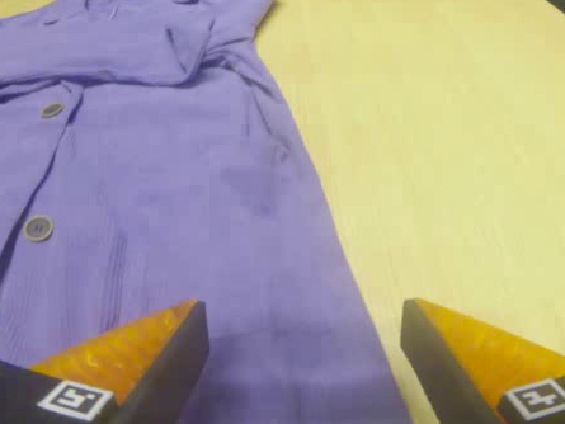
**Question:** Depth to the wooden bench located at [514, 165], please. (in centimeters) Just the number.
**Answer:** 26.0

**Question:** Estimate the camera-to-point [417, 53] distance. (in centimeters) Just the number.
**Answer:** 34.8

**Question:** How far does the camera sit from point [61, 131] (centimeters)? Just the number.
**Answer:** 27.7

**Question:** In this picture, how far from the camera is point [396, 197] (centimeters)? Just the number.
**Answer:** 25.2

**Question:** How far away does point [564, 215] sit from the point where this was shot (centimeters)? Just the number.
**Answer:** 23.1

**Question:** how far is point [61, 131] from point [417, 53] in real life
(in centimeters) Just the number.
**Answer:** 32.9

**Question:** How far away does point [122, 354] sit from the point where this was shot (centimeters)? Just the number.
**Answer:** 11.2

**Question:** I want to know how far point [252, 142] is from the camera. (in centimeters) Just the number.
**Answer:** 26.3

